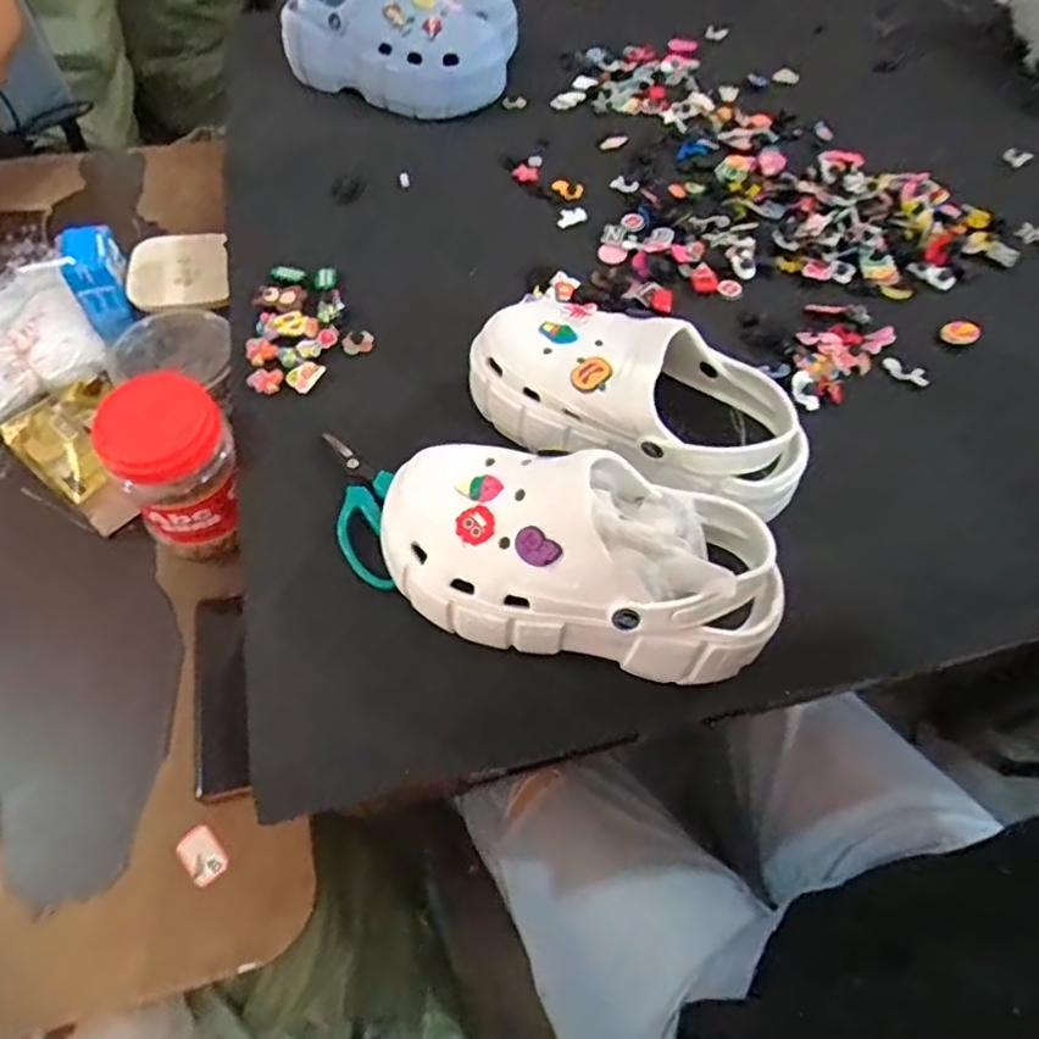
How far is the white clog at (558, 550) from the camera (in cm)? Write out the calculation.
Endpoints: (380, 514), (784, 599)
Physical span: about 25.0 cm
Apparent span = sqrt((784 - 380)^2 + (599 - 514)^2) = 413 px
Focal length: about 700 px
Distance = focal length * physical span / apparent span = 700 * 25.0 / 413 = 42.4 cm
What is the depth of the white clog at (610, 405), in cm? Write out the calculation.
Endpoints: (470, 344), (809, 446)
Physical span: about 25.5 cm
Apparent span = sqrt((809 - 470)^2 + (446 - 344)^2) = 354 px
Distance = focal length * physical span / apparent span = 700 * 25.5 / 354 = 50.4 cm
